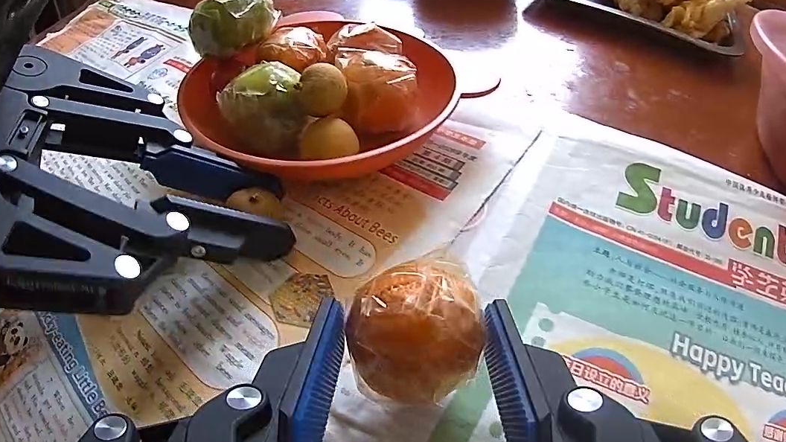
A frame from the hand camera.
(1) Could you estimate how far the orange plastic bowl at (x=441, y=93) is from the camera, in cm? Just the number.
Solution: 21.4
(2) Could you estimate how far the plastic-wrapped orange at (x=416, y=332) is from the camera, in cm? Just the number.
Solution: 10.5
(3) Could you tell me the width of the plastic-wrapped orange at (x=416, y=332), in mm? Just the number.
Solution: 34
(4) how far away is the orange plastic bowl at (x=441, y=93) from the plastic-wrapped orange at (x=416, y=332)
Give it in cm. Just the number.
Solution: 13.7
